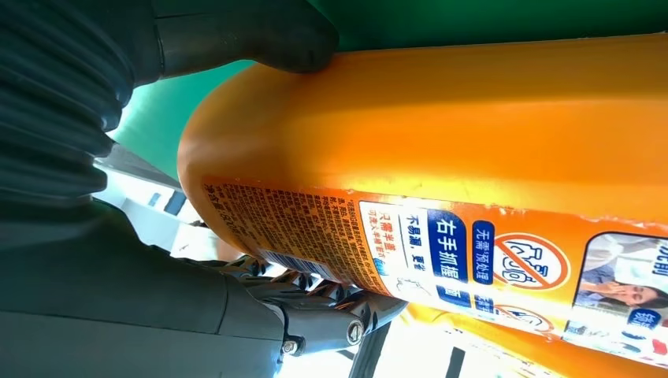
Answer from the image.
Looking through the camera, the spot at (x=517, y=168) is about 72 mm away.
